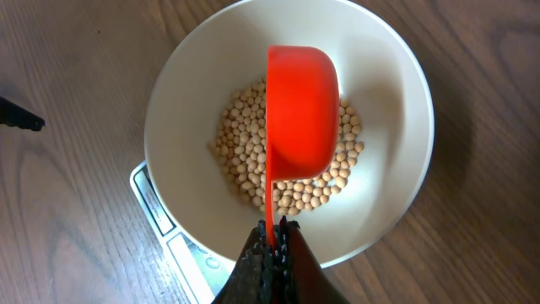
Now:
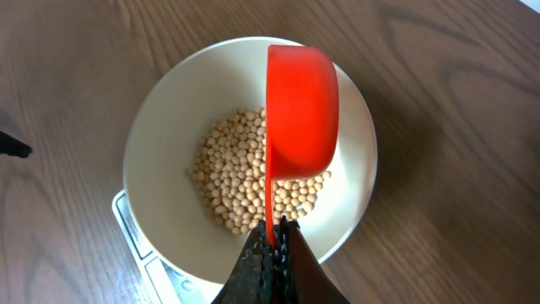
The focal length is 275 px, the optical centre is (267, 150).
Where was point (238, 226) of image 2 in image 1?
[266, 203]
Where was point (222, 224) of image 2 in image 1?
[249, 201]
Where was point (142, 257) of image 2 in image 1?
[163, 234]
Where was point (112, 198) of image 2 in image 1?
[129, 173]
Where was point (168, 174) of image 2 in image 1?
[190, 148]
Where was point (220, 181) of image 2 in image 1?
[246, 156]
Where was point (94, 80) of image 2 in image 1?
[103, 48]
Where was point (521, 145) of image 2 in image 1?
out of view
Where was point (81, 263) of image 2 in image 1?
[101, 239]
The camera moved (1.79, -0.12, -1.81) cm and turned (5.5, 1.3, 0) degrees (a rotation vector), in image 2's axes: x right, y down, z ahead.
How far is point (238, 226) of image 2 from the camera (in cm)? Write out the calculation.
In image 1: (266, 203)
Lens distortion: small
Without the rotation = (266, 203) rotated by (-5.5, -1.3, 0) degrees = (260, 231)
Disparity in x = 260 - 238 = 22 px
Pixels from centre = 260 - 267 = -7 px
Depth = (focal length * move right - pixels from centre * move ahead) / disparity = (275 * 1.79 - (-7) * (-1.81)) / 22 = (492.25 - 12.67) / 22 = 479.58 / 22 = 21.8 cm
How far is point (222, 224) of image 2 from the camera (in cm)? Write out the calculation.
In image 1: (249, 201)
Lens distortion: small
Without the rotation = (249, 201) rotated by (-5.5, -1.3, 0) degrees = (242, 229)
Disparity in x = 242 - 222 = 20 px
Pixels from centre = 242 - 267 = -25 px
Depth = (focal length * move right - pixels from centre * move ahead) / disparity = (275 * 1.79 - (-25) * (-1.81)) / 20 = (492.25 - 45.25) / 20 = 447 / 20 = 22.4 cm
